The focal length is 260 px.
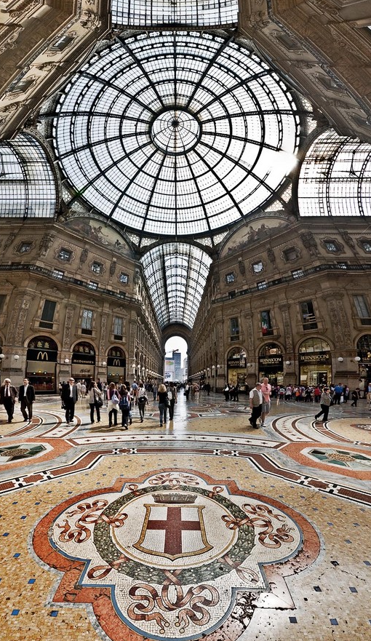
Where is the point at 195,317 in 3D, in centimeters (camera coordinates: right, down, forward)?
(245, -38, 6901)

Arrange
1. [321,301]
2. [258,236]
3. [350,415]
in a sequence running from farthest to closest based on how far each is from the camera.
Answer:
[258,236] > [321,301] > [350,415]

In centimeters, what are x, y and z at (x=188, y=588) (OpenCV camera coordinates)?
(2, 227, 206)

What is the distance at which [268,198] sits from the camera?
32.4 metres

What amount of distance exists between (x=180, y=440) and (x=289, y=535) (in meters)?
4.71

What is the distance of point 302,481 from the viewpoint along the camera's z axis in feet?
14.6

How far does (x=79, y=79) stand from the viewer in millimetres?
22457

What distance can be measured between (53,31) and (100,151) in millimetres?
21251

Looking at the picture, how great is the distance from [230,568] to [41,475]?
375 centimetres

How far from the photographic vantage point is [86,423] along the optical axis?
9.95 meters

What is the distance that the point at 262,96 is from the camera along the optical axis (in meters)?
25.1

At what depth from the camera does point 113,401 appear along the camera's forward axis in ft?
31.1

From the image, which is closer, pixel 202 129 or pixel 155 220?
pixel 202 129

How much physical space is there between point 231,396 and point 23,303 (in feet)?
72.4

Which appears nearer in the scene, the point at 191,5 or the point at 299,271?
the point at 191,5

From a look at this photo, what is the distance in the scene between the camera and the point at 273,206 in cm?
3229

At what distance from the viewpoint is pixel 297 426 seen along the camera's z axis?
9611mm

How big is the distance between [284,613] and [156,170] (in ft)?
123

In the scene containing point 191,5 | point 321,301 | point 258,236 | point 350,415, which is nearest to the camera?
point 350,415

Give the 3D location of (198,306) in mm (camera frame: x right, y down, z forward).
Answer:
(2864, -2898, 61802)

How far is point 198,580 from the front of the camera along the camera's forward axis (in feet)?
7.07

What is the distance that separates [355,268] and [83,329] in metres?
28.5
